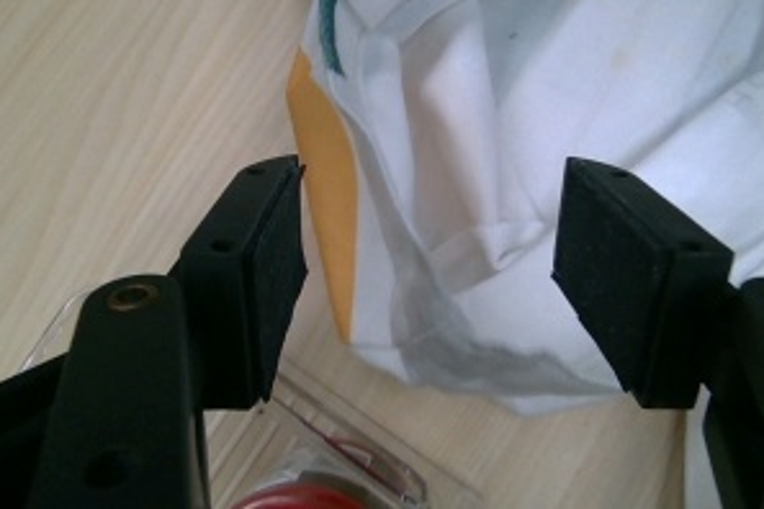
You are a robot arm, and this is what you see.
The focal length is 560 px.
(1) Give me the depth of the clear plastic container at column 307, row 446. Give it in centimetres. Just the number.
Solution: 22.1
